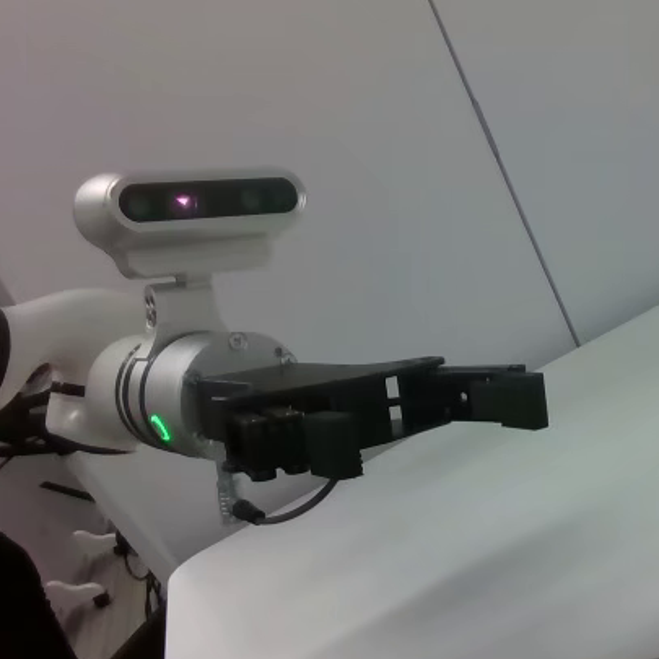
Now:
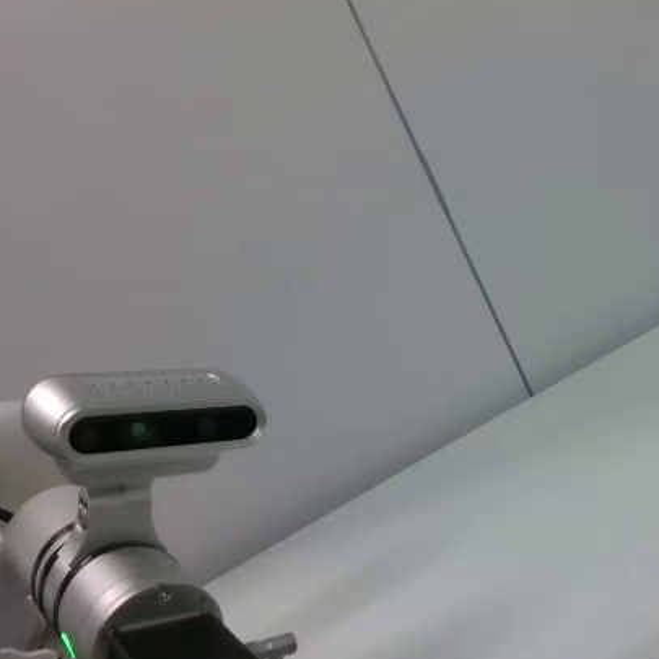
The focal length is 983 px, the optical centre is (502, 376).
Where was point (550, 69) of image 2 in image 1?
[608, 10]
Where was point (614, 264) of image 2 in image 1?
out of view
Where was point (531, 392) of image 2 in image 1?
[577, 342]
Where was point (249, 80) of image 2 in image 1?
[303, 16]
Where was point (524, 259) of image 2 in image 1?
[574, 206]
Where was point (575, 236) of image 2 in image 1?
[627, 184]
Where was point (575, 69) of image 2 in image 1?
[633, 10]
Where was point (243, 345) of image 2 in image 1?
[291, 286]
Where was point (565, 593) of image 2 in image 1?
[610, 539]
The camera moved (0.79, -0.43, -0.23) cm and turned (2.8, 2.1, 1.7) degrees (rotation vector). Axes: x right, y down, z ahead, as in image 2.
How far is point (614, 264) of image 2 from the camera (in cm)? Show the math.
Same point in image 1: out of view, so can't triangulate
Depth ≈ 91.2 cm
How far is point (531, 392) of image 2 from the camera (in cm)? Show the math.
Same point in image 1: (577, 342)
Lens distortion: small
Corrected for the turn = (577, 342) rotated by (-2.8, -2.1, -1.7) degrees = (540, 388)
Disparity in x = 540 - 531 = 9 px, too small to triangulate
Depth ≈ 90.9 cm
